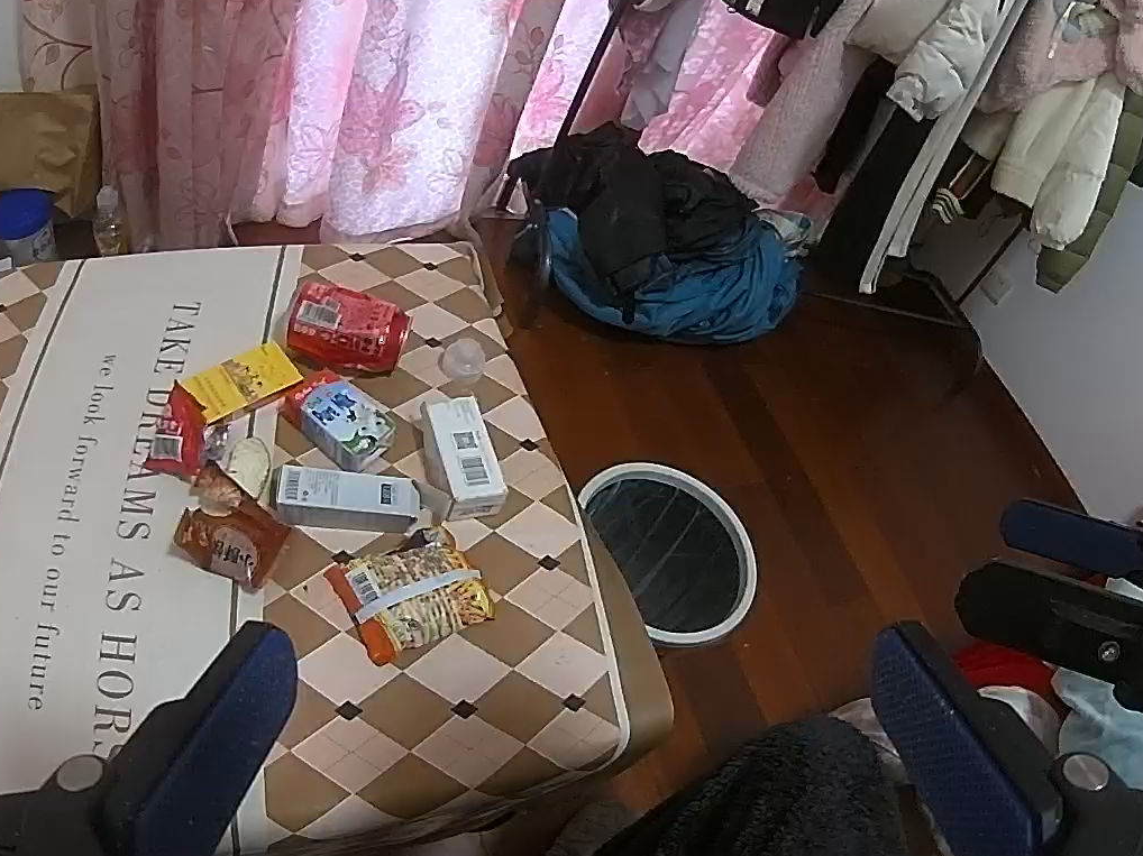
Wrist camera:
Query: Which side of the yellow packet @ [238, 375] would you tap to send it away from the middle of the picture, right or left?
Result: right
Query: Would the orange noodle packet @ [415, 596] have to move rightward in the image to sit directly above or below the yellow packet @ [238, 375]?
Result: no
